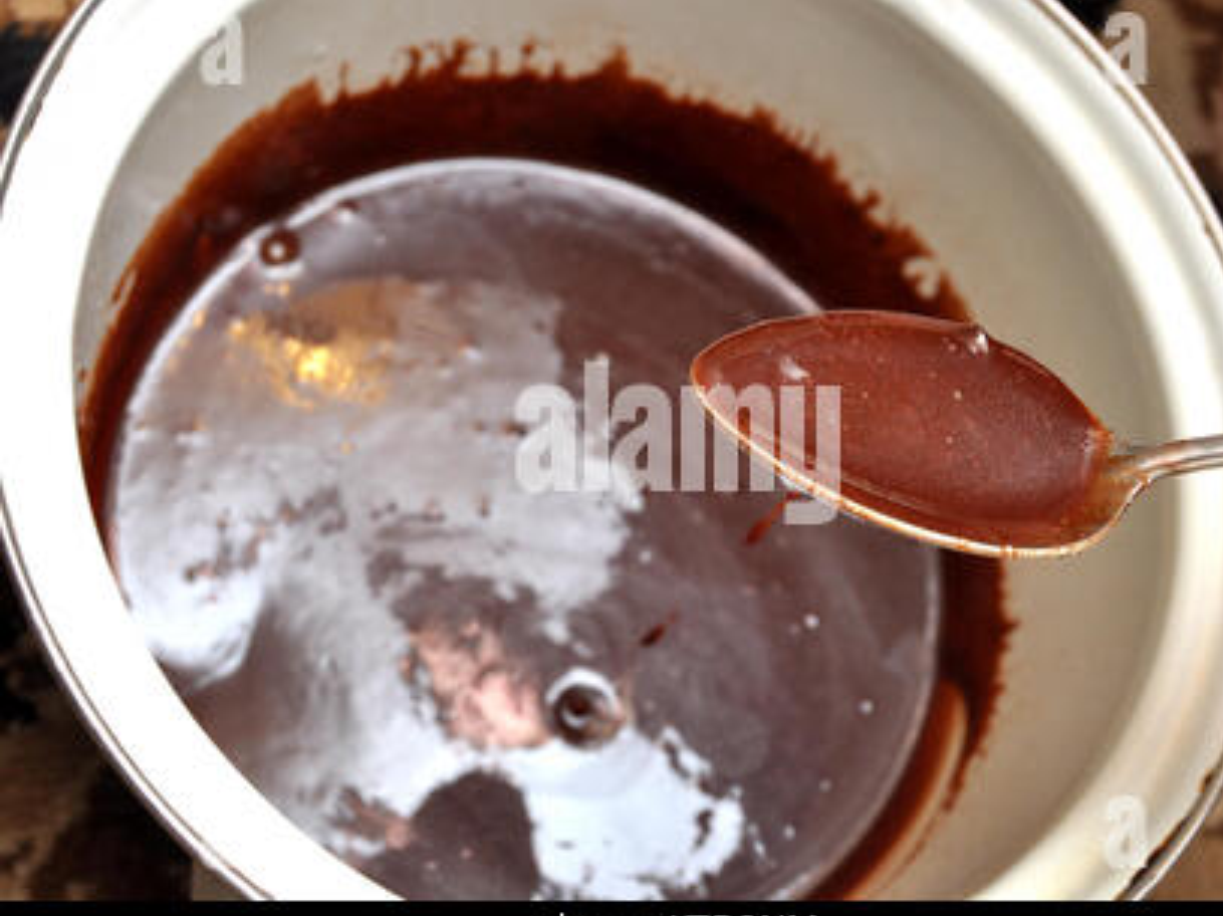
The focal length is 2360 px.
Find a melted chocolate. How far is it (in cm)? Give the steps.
Pixel: (420, 513)
Edge pixels: (230, 143), (844, 884)
Span in pixels = √((844 - 230)² + (884 - 143)²) = 962 px
True span ≈ 16.5 cm
Depth = focal length × true span / span in pixels = 2360 × 16.5 / 962 = 40.5 cm
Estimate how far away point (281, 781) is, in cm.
38.3
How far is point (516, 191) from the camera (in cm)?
42.5
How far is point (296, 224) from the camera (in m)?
0.409
